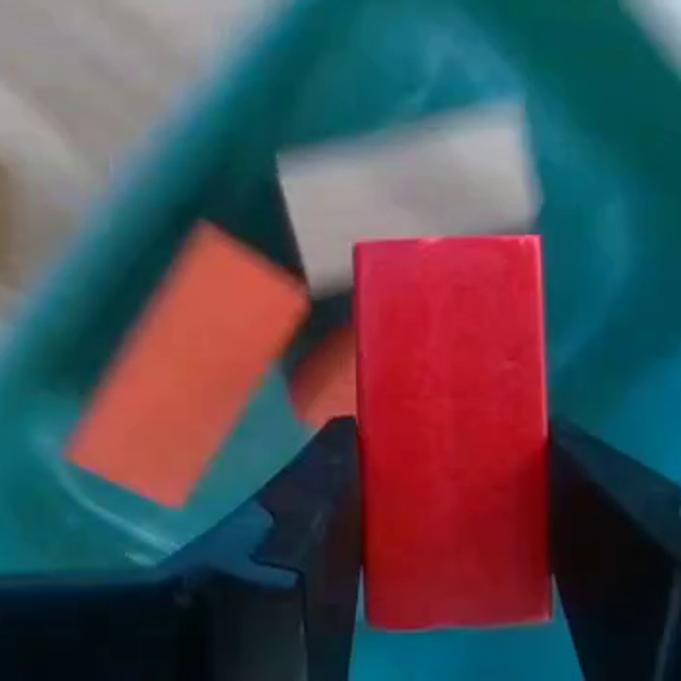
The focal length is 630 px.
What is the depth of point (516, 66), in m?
0.180
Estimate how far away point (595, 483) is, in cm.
7.9
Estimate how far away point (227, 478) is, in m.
0.180
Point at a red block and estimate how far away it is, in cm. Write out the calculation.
Position in the image: (453, 422)
Opposite edges: (445, 239), (460, 626)
Apparent span = sqrt((460 - 445)^2 + (626 - 239)^2) = 387 px
Actual span ≈ 5.7 cm
Distance from the camera = focal length * actual span / apparent span = 630 * 5.7 / 387 = 9.3 cm
